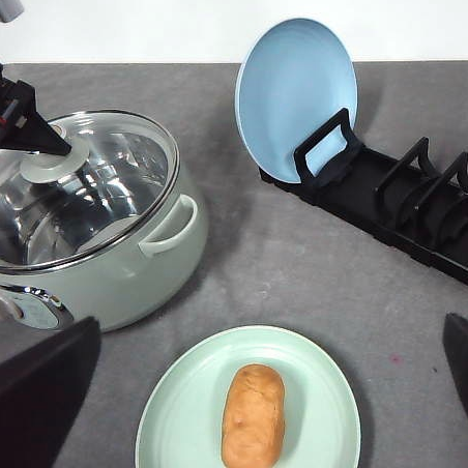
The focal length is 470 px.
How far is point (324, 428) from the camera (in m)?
0.422
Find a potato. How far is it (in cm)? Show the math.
Position in the image: (251, 415)
Endpoints: (224, 415), (283, 415)
Apparent span = 283 − 224 = 59 px
Actual span ≈ 5.0 cm
Distance = focal length × actual span ÷ apparent span = 470 × 5.0 ÷ 59 = 39.8 cm
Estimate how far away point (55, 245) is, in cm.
56.7
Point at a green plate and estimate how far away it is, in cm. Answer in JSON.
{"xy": [330, 380], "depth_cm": 44.2}
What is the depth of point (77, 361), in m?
0.095
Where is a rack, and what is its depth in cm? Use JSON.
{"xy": [418, 214], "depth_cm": 49.7}
